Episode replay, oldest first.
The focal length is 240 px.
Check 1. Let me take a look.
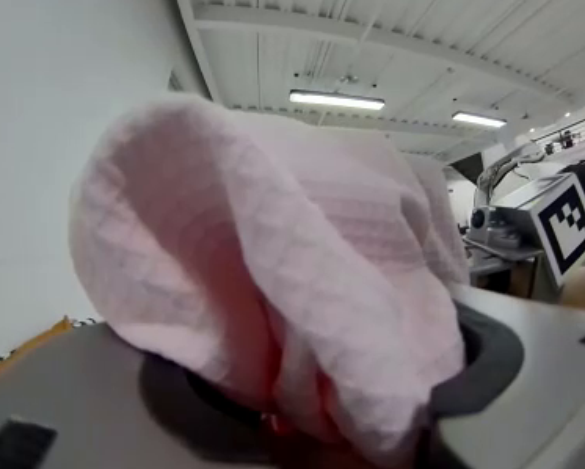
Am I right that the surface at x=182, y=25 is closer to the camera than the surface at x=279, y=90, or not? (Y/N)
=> Y.
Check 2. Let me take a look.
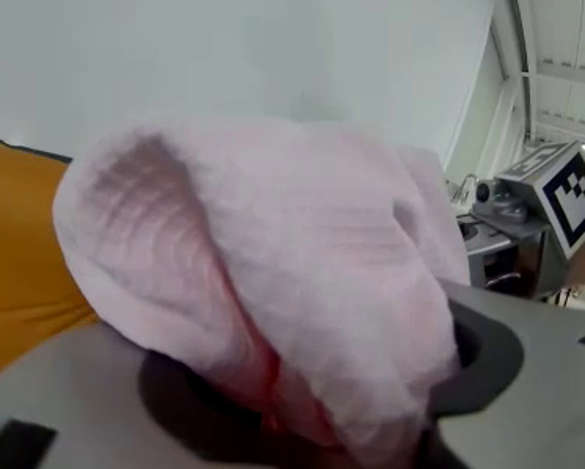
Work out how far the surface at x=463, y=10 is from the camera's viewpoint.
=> 0.68 metres.
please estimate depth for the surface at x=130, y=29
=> 0.30 metres.
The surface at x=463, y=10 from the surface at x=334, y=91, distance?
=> 1.07 metres.
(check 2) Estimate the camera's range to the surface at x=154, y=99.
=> 0.40 metres.
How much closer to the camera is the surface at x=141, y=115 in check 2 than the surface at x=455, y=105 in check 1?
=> 2.33 metres.
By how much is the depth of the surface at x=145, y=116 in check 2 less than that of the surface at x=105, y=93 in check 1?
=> 0.53 metres.
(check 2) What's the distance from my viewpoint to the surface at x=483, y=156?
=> 2.14 metres.
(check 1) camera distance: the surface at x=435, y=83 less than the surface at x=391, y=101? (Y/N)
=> Y.
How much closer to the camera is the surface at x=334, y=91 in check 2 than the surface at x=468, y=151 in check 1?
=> 3.12 metres.
